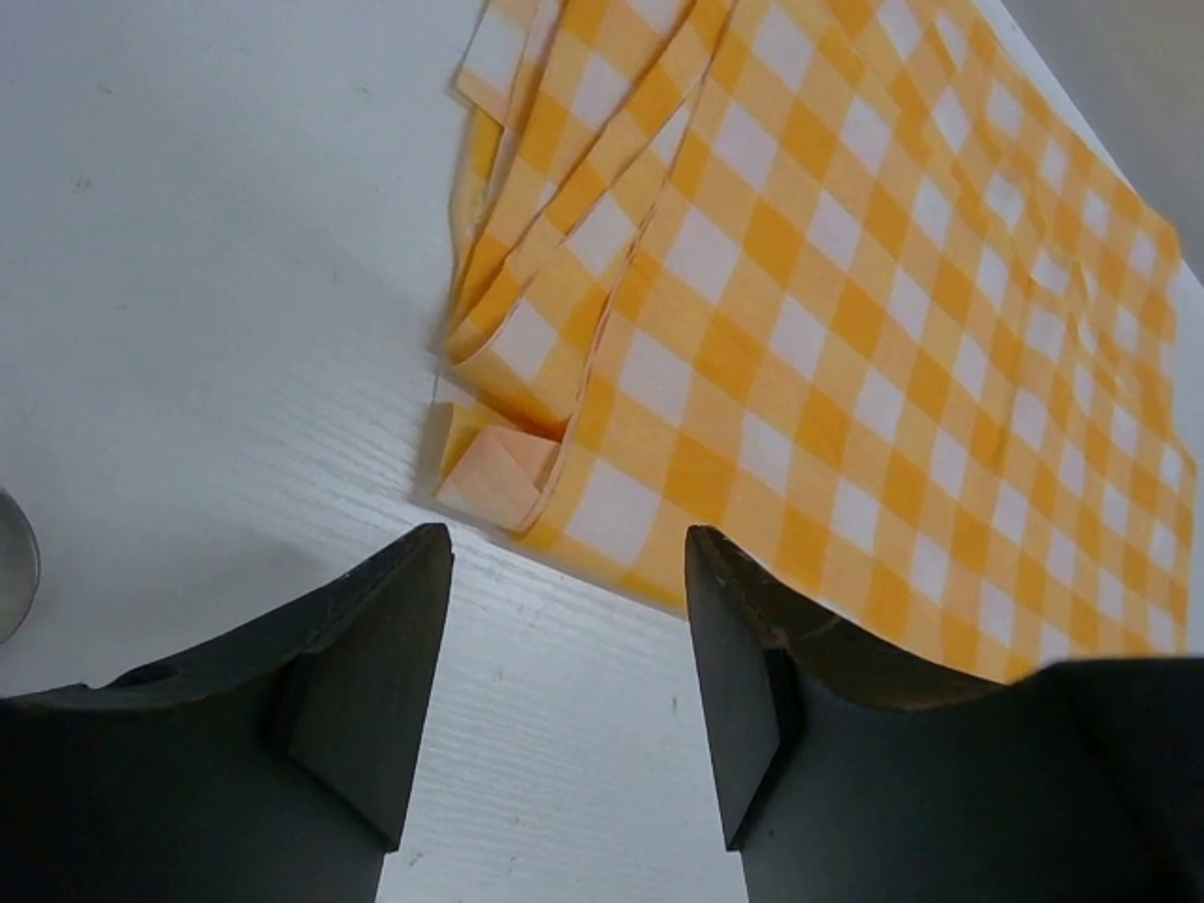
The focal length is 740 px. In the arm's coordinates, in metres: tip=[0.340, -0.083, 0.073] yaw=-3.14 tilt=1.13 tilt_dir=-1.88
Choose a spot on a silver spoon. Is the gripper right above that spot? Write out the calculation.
Silver spoon: at (19, 544)
Spot straight below the gripper: (456, 551)
Error right in the picture ≈ -0.096 m
Error up in the picture ≈ -0.001 m
Picture right, in the arm's axes = (cos(yaw), sin(yaw)) = (cos(-3.14), sin(-3.14)) = (-1.000, -0.002)
Picture up, in the arm's axes = (-sin(yaw), cos(yaw)) = (0.002, -1.000)
Move = error right * picture right + error up * picture up = -0.096 * (-1.000, -0.002) + (-0.001) * (0.002, -1.000) = (0.096, 0.001) m
New position = tip + move = (0.340, -0.083) + (0.096, 0.001) = (0.436, -0.082) m
Distance to move = sqrt(0.096^2 + 0.001^2) = 0.096 m
Lined up (within 0.02 m)? 0.096 >= 0.02, so no
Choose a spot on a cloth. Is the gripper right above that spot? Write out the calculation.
Cloth: at (809, 292)
Spot straight below the gripper: (456, 551)
Error right in the picture ≈ 0.134 m
Error up in the picture ≈ 0.099 m
Picture right, in the arm's axes = (cos(yaw), sin(yaw)) = (cos(-3.14), sin(-3.14)) = (-1.000, -0.002)
Picture up, in the arm's axes = (-sin(yaw), cos(yaw)) = (0.002, -1.000)
Move = error right * picture right + error up * picture up = 0.134 * (-1.000, -0.002) + 0.099 * (0.002, -1.000) = (-0.134, -0.099) m
New position = tip + move = (0.340, -0.083) + (-0.134, -0.099) = (0.206, -0.182) m
Distance to move = sqrt((-0.134)^2 + (-0.099)^2) = 0.167 m
Lined up (within 0.02 m)? 0.167 >= 0.02, so no
